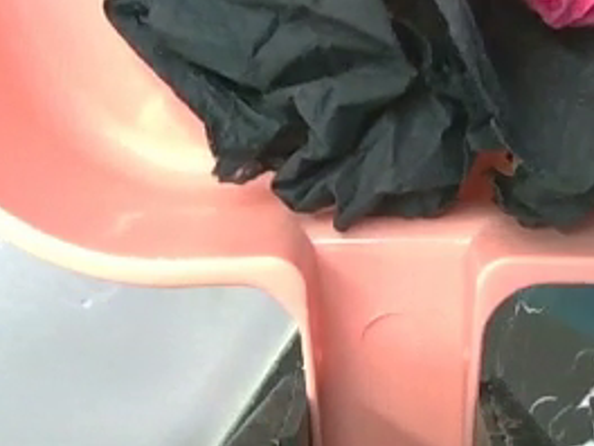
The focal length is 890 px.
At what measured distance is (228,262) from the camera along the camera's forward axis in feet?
0.410

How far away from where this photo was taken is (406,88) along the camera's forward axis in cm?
12.0

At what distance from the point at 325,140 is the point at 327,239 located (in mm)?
16

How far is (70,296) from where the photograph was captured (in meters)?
0.600

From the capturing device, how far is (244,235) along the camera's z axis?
5.21 inches

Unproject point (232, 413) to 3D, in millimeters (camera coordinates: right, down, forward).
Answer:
(-47, 142, 663)

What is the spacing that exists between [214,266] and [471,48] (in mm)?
46

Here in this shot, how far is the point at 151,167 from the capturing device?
0.502 ft

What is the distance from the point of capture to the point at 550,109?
0.120 m

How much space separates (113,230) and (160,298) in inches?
19.96

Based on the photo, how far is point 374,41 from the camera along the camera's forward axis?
116mm

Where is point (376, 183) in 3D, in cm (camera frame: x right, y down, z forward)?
(1.2, -0.6, 12.6)

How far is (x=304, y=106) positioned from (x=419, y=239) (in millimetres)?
25

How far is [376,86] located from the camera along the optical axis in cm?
12.0

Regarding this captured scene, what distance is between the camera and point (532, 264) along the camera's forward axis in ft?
0.395

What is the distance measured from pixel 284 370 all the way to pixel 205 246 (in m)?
0.510

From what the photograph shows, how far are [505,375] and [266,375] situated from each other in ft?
0.690

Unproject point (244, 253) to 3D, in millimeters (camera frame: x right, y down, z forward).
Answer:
(-7, 4, 126)
